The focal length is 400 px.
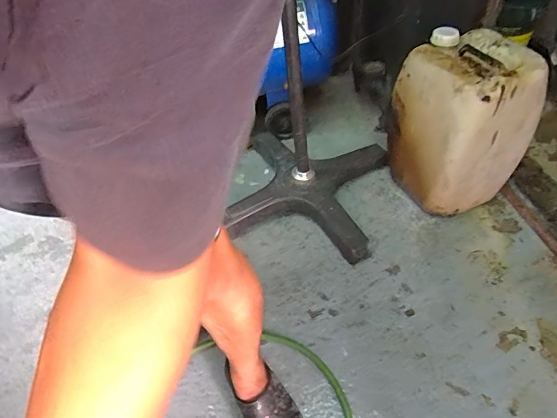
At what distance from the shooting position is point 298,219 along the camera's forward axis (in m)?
1.240

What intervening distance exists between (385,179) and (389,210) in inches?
5.23

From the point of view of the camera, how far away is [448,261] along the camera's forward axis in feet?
3.613

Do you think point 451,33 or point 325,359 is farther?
point 451,33

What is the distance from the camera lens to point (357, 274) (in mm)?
1099

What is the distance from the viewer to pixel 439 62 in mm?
1004

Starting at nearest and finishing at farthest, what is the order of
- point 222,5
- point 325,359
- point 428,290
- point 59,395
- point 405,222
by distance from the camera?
point 222,5, point 59,395, point 325,359, point 428,290, point 405,222

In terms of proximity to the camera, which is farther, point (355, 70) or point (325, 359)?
point (355, 70)

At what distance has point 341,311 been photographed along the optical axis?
1039 mm

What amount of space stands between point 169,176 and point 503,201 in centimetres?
125.3

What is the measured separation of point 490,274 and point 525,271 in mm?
91

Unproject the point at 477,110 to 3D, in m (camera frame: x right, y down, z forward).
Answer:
(0.457, -0.226, 0.909)

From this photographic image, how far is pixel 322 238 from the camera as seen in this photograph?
3.908 feet

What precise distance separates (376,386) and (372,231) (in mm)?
445

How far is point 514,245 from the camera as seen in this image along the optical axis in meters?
1.116

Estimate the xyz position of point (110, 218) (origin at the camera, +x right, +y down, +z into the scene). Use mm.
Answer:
(-89, 5, 220)

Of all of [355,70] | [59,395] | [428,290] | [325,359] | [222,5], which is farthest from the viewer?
[355,70]

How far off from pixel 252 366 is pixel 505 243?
79.7 centimetres

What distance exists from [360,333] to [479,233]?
487 mm

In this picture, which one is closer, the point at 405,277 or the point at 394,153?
the point at 405,277

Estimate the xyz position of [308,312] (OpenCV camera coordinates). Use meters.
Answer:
(0.078, 0.267, 1.041)

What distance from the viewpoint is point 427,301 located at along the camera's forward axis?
1.028 m

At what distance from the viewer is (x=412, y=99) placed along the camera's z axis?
108.9 centimetres
